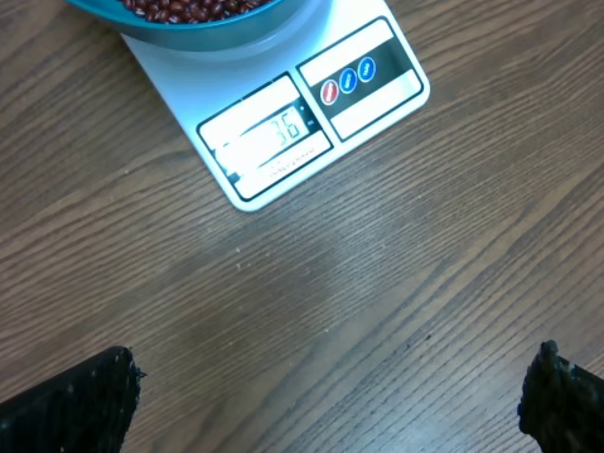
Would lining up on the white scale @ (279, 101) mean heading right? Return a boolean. false
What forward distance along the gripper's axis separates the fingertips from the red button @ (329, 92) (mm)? 201
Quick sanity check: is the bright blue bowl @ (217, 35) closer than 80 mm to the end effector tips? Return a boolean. false
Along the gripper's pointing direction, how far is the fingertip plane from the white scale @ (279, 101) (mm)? 193
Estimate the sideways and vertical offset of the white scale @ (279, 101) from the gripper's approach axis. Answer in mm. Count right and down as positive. [-36, -30]
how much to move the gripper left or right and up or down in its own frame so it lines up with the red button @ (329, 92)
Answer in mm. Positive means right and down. [-5, -34]
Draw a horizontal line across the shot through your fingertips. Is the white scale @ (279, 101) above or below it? above
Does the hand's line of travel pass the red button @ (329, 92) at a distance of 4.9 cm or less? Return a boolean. true
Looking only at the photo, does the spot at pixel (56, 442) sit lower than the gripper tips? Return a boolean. true
